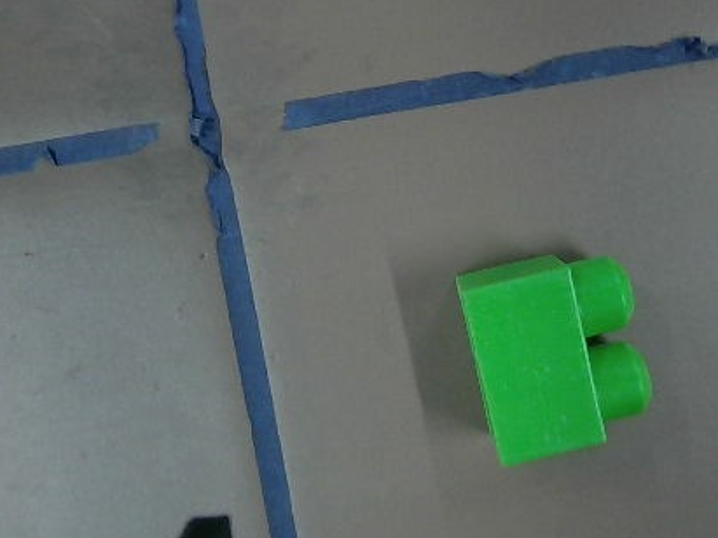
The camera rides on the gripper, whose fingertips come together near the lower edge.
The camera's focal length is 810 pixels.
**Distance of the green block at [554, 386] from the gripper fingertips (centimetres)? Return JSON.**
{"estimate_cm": 12.0}

